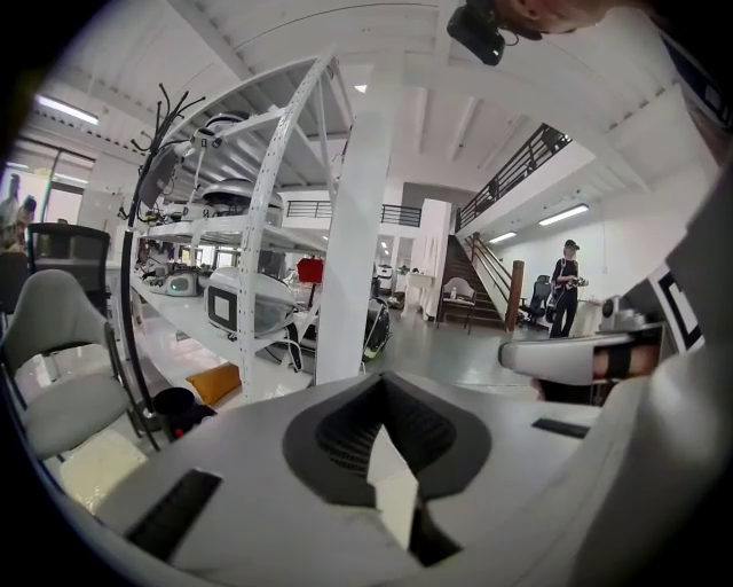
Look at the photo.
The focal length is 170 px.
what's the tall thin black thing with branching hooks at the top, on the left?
It looks like a black coat stand.

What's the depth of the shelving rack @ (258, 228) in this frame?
It's about 41 cm away.

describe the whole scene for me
It's a bright, white-walled workshop or office seen through a fisheye lens, with pale gripper parts filling the bottom of the view. Metal shelves loaded with equipment stand left of centre, with chairs further left. Towards the back there's a staircase with an upper-level railing, and a person in dark clothes stands on the right.

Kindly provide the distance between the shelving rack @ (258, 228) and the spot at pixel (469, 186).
About 763 cm.

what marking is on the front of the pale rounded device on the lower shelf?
It has a thick black square outline with a pale centre.

